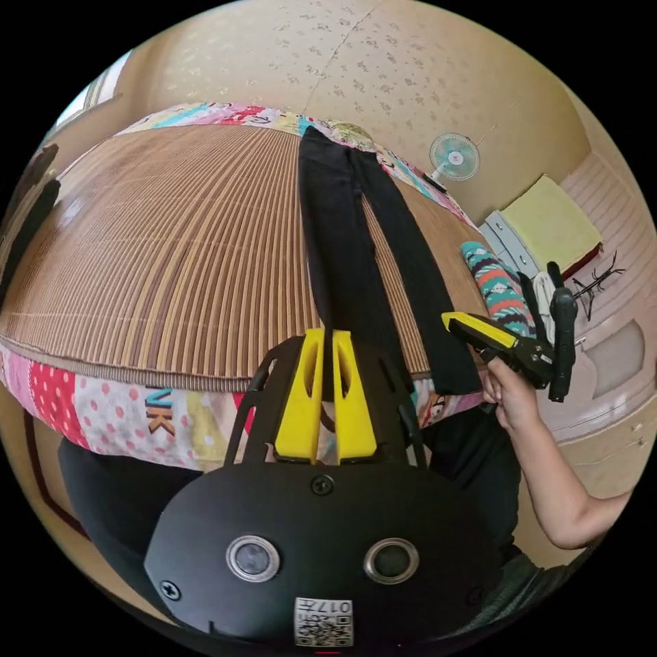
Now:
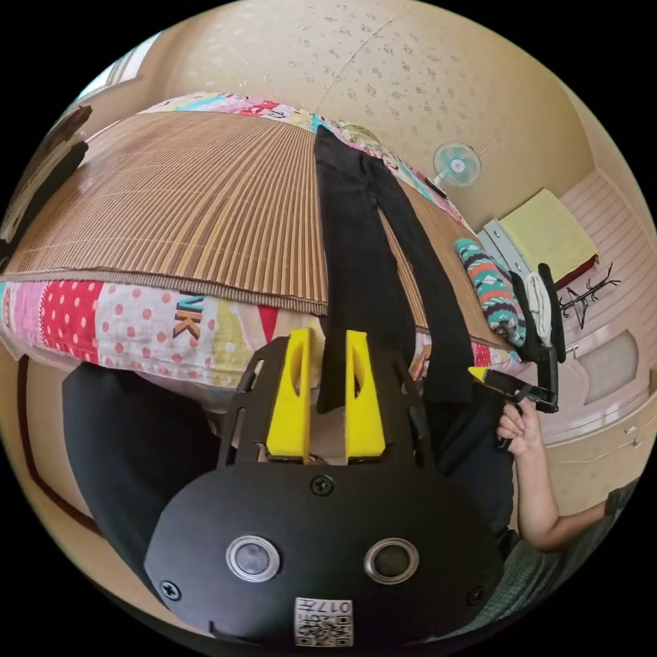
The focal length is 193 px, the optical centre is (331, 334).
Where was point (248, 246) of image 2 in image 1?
[214, 310]
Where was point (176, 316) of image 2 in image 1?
[147, 414]
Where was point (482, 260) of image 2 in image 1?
[490, 266]
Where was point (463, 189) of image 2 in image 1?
[463, 182]
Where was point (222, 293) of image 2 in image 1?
[190, 384]
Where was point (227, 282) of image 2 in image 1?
[194, 370]
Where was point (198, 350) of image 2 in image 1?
[177, 444]
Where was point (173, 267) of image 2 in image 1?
[135, 353]
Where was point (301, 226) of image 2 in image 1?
[280, 265]
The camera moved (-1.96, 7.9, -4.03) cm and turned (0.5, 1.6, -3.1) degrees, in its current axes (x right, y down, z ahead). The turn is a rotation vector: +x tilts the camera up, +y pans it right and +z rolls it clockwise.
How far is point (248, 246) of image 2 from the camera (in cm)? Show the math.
Same point in image 1: (214, 310)
Lens distortion: too large to triangulate
Depth by eye ≈ 21.1 cm
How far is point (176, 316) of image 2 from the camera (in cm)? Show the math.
Same point in image 1: (147, 414)
Lens distortion: too large to triangulate
Depth by eye ≈ 15.1 cm
